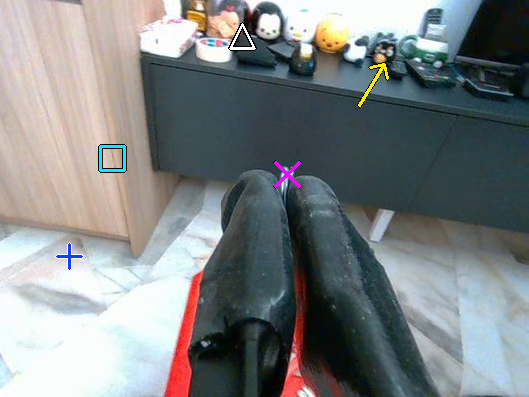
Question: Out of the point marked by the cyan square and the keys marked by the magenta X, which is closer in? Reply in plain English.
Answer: I'd say the keys marked by the magenta X.

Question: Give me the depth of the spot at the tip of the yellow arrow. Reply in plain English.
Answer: That's 39.8 inches.

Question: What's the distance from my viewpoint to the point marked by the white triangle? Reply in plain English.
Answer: It's about 36.3 inches away.

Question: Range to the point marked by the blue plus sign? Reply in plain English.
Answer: It's roughly 39.7 inches from the lens.

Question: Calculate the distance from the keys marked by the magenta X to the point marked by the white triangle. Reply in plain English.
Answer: They're about 36.5 inches apart.

